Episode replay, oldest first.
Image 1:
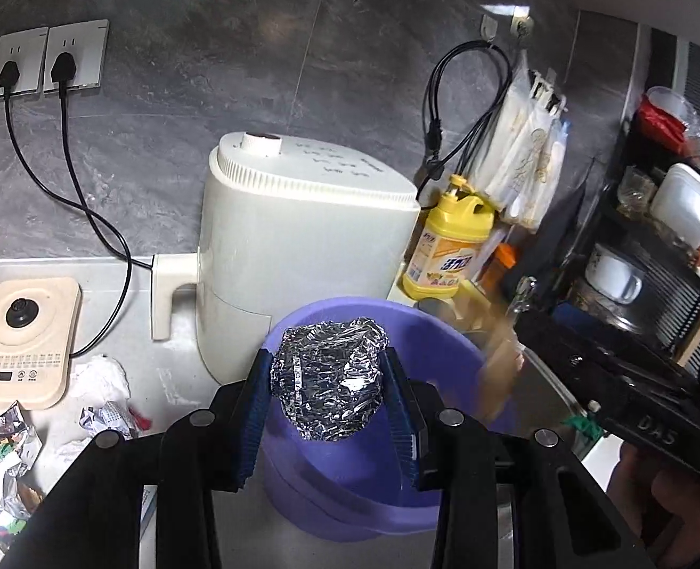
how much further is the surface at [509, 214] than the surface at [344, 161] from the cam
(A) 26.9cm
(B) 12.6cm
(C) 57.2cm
A

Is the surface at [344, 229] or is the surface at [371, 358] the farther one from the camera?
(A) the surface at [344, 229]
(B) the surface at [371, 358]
A

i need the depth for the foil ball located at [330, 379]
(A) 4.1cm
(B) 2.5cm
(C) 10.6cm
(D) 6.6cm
C

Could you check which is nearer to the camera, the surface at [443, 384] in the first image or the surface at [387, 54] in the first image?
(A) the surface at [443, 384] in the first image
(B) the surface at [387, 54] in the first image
A

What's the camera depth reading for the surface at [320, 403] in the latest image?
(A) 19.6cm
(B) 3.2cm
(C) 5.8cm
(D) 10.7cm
D

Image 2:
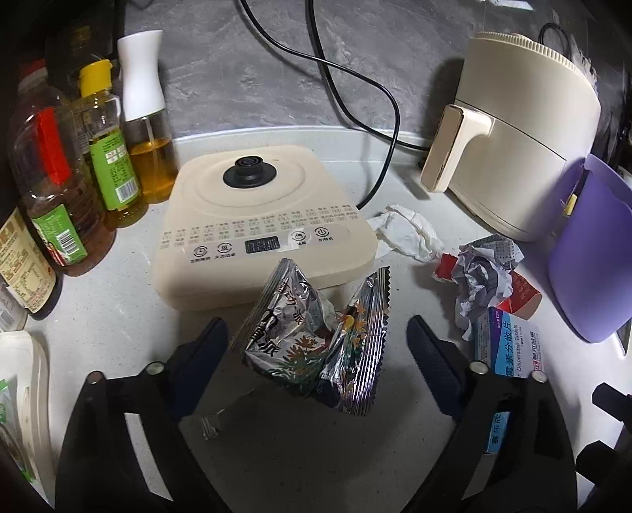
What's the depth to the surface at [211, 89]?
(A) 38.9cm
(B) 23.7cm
B

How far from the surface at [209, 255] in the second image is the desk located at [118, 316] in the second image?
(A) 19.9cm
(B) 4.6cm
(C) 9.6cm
C

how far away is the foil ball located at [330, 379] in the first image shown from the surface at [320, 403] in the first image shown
1.0cm.

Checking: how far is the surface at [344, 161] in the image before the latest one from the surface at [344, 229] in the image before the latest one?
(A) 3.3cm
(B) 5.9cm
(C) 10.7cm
C

